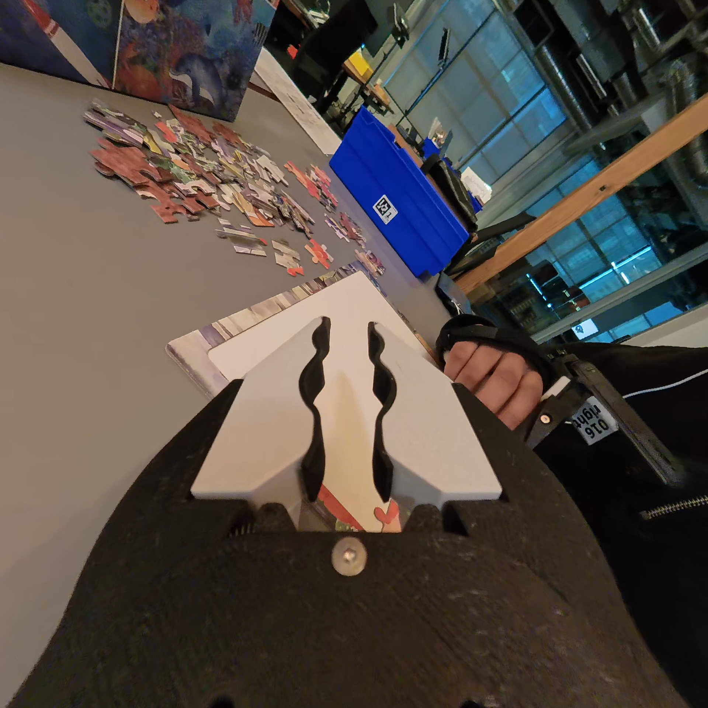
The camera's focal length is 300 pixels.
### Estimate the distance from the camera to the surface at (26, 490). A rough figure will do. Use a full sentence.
The surface at (26, 490) appears at a camera distance of 10 cm.

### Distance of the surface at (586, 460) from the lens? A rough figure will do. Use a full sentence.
The camera is separated from the surface at (586, 460) by 29 cm.

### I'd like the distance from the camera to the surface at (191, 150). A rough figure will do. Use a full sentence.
Looking through the camera, the surface at (191, 150) is about 25 cm away.

